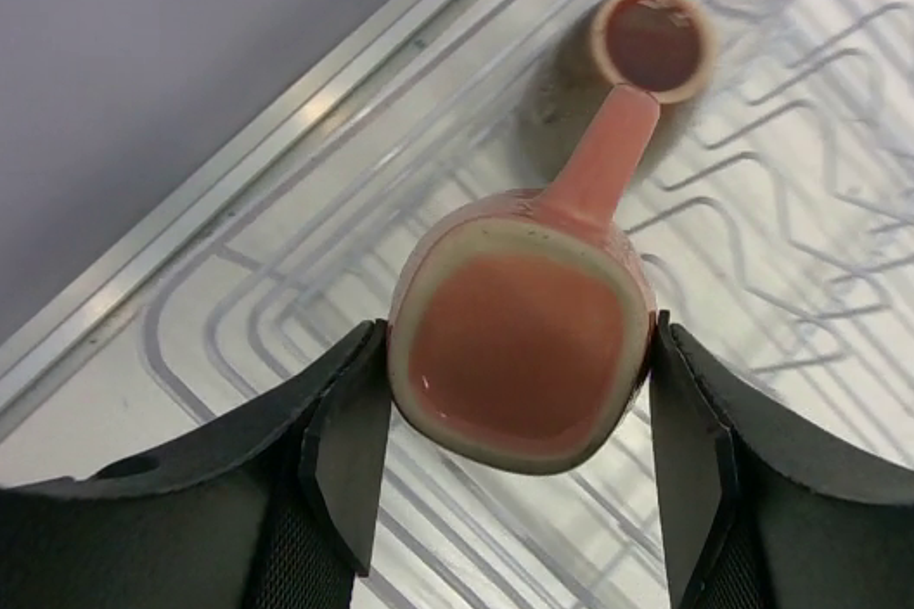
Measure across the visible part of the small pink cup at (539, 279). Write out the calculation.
Physical size ≈ 4.4 cm
Endpoints: (400, 277), (645, 281)
Size in pixels = √((645 - 400)² + (281 - 277)²) = 245 px
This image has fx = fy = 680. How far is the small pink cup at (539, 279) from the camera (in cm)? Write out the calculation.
Depth = focal length · physical size / size in pixels = 680 · 4.4 / 245 = 12.2 cm
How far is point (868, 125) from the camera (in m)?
0.36
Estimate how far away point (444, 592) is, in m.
0.29
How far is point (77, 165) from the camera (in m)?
0.28
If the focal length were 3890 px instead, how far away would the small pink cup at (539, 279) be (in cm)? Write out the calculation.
Depth = focal length · physical size / size in pixels = 3890 · 4.4 / 245 = 69.9 cm
